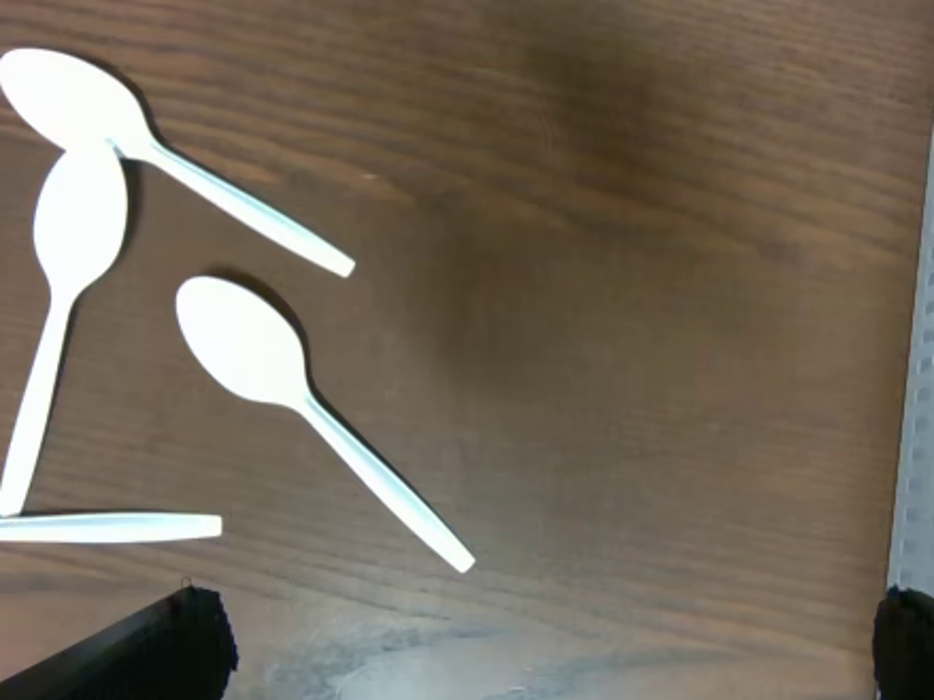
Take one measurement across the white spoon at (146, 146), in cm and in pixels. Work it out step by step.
Real size ≈ 17.6 cm
Edges: (0, 59), (350, 269)
Apparent size = √((350 − 0)² + (269 − 59)²) = 408 px
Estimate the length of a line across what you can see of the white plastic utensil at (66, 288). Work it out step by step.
Real size ≈ 15.5 cm
Edges: (24, 500), (95, 146)
Apparent size = √((95 − 24)² + (500 − 146)²) = 361 px
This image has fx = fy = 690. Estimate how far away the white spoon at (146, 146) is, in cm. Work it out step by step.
Depth = focal length × real size ÷ apparent size = 690 × 17.6 ÷ 408 = 29.8 cm
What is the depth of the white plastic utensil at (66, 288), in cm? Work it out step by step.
Depth = focal length × real size ÷ apparent size = 690 × 15.5 ÷ 361 = 29.6 cm
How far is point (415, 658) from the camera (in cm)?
29.4
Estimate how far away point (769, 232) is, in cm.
32.7
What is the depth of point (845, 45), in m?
0.341
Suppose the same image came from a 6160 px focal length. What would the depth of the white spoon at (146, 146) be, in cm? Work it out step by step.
Depth = focal length × real size ÷ apparent size = 6160 × 17.6 ÷ 408 = 265.7 cm
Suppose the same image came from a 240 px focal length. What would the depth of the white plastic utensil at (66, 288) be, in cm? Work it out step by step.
Depth = focal length × real size ÷ apparent size = 240 × 15.5 ÷ 361 = 10.3 cm
